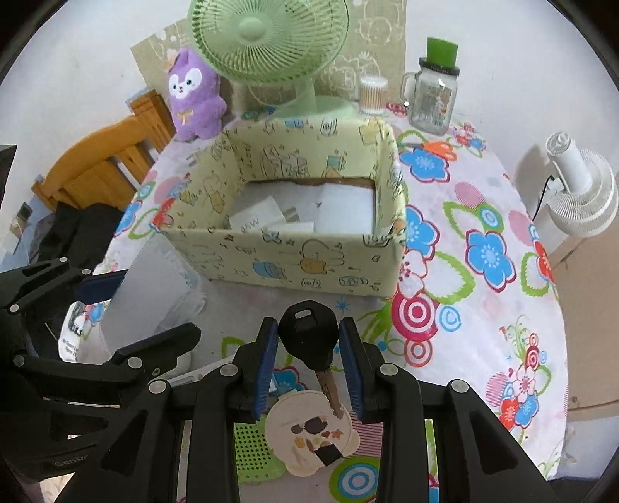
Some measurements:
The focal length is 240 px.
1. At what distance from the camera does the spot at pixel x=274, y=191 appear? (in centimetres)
Somewhere near 30.1 centimetres.
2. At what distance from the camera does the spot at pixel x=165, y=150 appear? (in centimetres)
Somewhere near 44.4 centimetres.
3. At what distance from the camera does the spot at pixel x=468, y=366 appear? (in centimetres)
Somewhere near 17.9 centimetres.
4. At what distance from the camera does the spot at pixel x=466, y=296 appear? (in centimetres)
Somewhere near 21.2 centimetres.
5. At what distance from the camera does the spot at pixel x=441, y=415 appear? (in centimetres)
Somewhere near 6.1 centimetres.
